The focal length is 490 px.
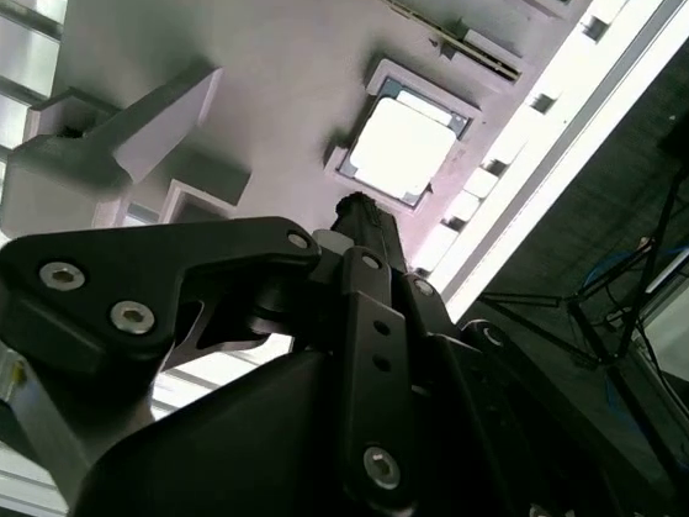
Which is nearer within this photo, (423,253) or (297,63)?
(297,63)

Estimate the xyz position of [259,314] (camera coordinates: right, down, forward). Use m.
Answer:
(-0.020, 0.013, 0.113)

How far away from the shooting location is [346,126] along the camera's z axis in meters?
0.256

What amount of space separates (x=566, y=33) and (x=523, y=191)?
0.084 m

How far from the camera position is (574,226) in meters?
1.240

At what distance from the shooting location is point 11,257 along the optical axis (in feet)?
0.239

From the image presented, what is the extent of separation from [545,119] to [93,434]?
0.257 metres

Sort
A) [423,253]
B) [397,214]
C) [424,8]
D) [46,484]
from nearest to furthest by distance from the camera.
[424,8] < [397,214] < [423,253] < [46,484]

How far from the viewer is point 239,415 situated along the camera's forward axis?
0.071m

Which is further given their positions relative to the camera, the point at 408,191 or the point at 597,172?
the point at 597,172

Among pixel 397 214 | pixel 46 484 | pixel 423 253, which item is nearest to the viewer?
pixel 397 214

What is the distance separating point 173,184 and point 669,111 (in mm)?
1202

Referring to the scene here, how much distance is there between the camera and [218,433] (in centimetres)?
6.7

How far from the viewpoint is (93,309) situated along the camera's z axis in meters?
0.072

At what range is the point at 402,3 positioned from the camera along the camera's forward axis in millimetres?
225

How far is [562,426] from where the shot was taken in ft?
0.327

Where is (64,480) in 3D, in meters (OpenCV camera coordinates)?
(-0.040, 0.032, 0.068)

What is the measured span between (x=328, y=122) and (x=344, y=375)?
0.196 metres

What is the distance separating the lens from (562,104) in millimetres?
254

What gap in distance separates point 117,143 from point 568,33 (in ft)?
0.682

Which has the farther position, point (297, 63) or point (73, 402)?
point (297, 63)

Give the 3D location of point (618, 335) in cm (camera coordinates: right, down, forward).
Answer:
(73.4, 20.5, 132.0)

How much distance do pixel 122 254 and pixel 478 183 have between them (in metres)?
0.228
